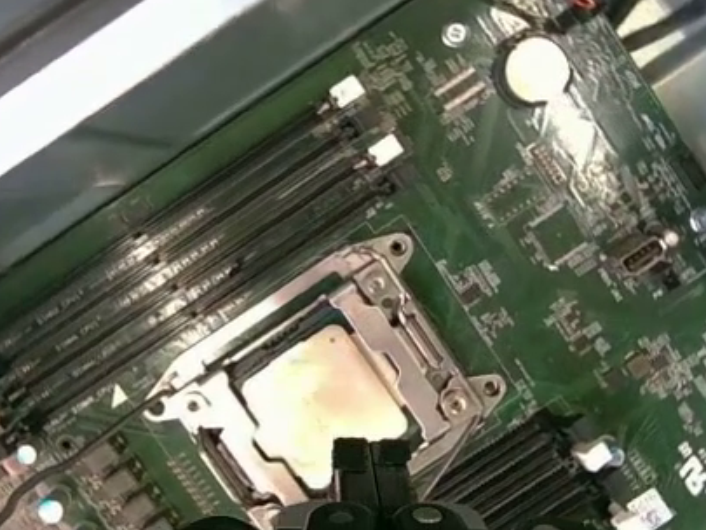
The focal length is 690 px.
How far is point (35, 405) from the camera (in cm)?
22.0
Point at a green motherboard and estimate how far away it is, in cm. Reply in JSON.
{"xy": [560, 220], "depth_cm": 22.3}
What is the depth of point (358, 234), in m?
0.22
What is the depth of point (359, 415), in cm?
21.7
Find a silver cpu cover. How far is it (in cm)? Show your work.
Location: (335, 356)
Endpoints: (214, 471), (432, 326)
Apparent span = √((432 − 214)² + (471 − 326)²) = 262 px
True span ≈ 8.3 cm
Distance from the camera = focal length × true span ÷ apparent span = 690 × 8.3 ÷ 262 = 21.9 cm
